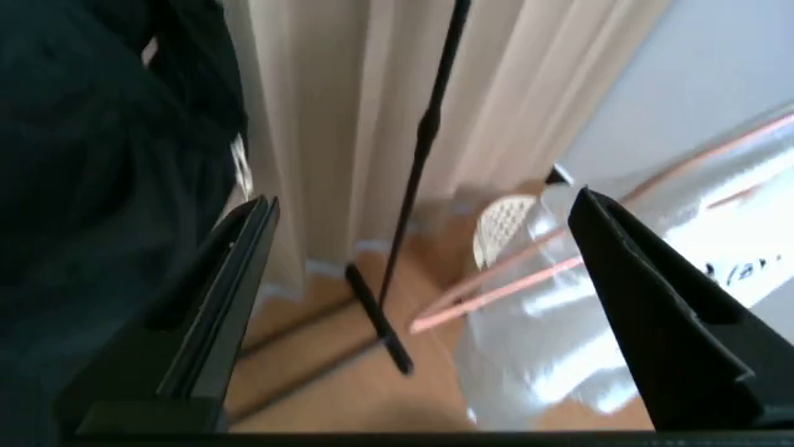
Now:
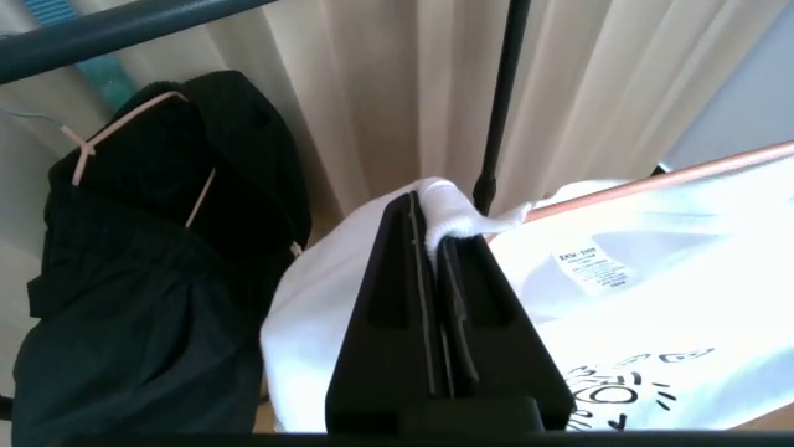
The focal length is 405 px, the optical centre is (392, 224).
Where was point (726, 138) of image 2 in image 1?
[606, 142]
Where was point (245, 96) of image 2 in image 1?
out of view
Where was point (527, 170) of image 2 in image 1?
[451, 147]
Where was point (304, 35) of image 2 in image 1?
out of view
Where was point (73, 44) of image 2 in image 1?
out of view
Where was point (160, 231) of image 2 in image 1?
[110, 48]
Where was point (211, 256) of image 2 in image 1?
[166, 100]
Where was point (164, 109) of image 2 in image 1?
out of view
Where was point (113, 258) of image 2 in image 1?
[47, 58]
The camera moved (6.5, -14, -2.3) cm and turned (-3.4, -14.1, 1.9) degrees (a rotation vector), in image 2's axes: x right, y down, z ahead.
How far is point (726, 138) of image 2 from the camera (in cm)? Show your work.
Match in image 1: (606, 142)
Lens distortion: small
Corrected for the turn = (606, 142) rotated by (3.4, 14.1, -1.9) degrees = (757, 88)
Disparity in y = 88 - 138 = -50 px
Pixels from centre = 88 - 224 = -136 px
Depth = (focal length * move down - pixels from centre * move ahead) / disparity = (405 * (-14) - (-136) * (-2.3)) / (-50) = (-5670 - 312.8) / (-50) = -5982.8 / (-50) = 119.7 cm
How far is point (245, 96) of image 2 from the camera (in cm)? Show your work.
Match in image 1: out of view, so can't triangulate
Depth by eye ~ 46.8 cm
